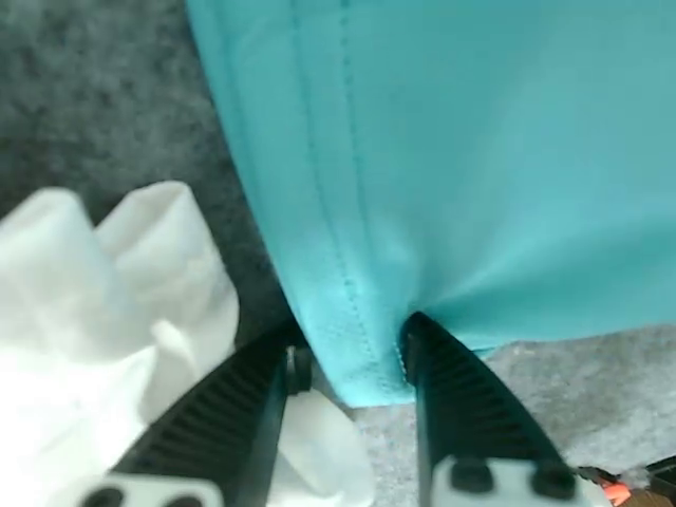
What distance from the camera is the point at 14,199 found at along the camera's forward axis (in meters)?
0.084

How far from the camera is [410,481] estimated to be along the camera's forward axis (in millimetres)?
200

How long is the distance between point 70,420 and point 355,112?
0.243ft

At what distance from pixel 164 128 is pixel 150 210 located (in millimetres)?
14

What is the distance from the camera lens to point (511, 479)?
7.5 centimetres

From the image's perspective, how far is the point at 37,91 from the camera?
0.073 meters

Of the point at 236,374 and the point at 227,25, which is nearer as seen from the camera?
the point at 227,25

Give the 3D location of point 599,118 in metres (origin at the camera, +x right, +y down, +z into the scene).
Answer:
(0.054, -0.028, 0.098)

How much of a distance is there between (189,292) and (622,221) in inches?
4.01

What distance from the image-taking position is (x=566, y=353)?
16.0 centimetres

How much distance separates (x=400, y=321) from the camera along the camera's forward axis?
0.393 feet

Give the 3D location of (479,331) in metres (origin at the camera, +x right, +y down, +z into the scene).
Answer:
(0.039, 0.021, 0.131)

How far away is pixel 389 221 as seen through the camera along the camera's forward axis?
100 mm

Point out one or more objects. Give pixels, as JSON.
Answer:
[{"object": "white cloth", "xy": [117, 286]}]

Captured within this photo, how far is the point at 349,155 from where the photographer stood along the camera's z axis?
8.8 cm

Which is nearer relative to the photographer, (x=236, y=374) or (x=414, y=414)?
(x=236, y=374)

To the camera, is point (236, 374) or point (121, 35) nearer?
point (121, 35)

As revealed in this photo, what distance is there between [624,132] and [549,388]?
0.346 feet
